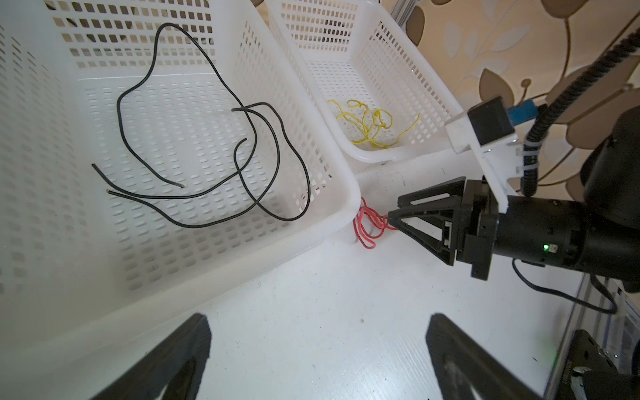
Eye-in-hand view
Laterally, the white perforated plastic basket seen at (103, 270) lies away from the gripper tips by 20 cm left.
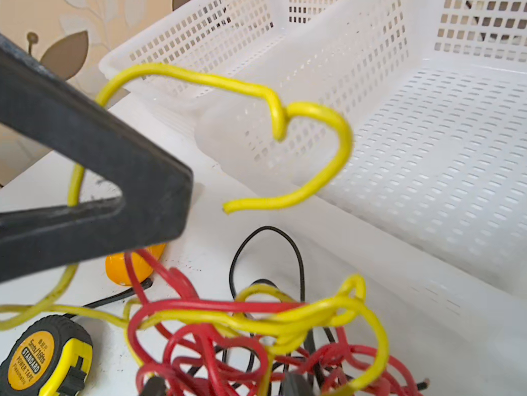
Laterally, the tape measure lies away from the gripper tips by 13 cm left.
